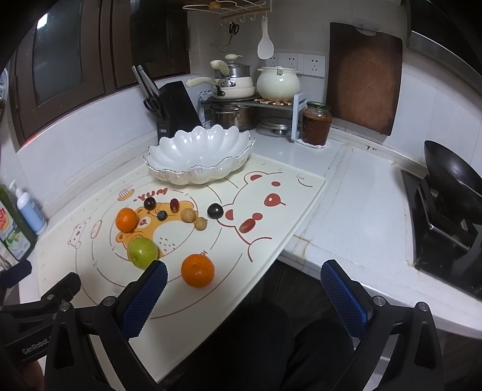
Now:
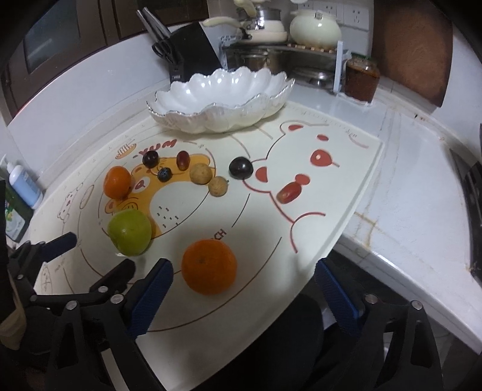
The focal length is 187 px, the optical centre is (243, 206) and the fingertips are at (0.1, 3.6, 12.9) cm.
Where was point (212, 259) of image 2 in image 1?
[199, 264]
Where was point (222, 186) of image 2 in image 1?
[203, 223]
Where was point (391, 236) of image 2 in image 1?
[323, 248]
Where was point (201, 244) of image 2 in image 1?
[193, 256]
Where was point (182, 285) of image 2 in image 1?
[180, 281]
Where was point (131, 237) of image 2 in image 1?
[146, 256]
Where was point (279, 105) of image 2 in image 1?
[243, 160]
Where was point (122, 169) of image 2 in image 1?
[130, 210]
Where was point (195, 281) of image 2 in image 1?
[190, 277]
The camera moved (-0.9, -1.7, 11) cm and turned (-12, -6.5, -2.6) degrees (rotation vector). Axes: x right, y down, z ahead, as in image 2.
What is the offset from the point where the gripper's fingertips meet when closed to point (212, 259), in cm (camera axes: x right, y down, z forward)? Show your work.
In image 1: (199, 264)
Lens distortion: small
Corrected for the turn = (199, 264) rotated by (12, 6.5, 2.6) degrees = (221, 221)
Disparity in y = 221 - 259 = -38 px
Pixels from centre = 221 - 206 = 15 px
Depth = (focal length * move down - pixels from centre * move ahead) / disparity = (187 * (-1.7) - 15 * 11) / (-38) = (-317.9 - 165) / (-38) = -482.9 / (-38) = 12.7 cm
Right of the camera = (x - centre x) * depth / focal length = (212 - 243) * 12.7 / 187 = -2.1 cm
Down from the camera = (y - centre y) * depth / focal length = (259 - 206) * 12.7 / 187 = 3.6 cm
From the fingertips = (right, down, depth) - fingertips = (-2.1, 3.6, 12.7) - (0.1, 3.6, 12.9) = (-2.2, 0.0, -0.2) cm
Between the fingers? maybe
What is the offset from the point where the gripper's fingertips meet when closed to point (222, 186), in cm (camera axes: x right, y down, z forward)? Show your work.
In image 1: (203, 223)
Lens distortion: small
Corrected for the turn = (203, 223) rotated by (12, 6.5, 2.6) degrees = (225, 182)
Disparity in y = 182 - 186 = -4 px, too small to triangulate
Estimated depth: about 20.2 cm
Right of the camera = (x - centre x) * depth / focal length = (222 - 243) * 20.2 / 187 = -2.3 cm
Down from the camera = (y - centre y) * depth / focal length = (186 - 206) * 20.2 / 187 = -2.2 cm
From the fingertips = (right, down, depth) - fingertips = (-2.3, -2.2, 20.2) - (0.1, 3.6, 12.9) = (-2.4, -5.8, 7.3) cm
Between the fingers? no
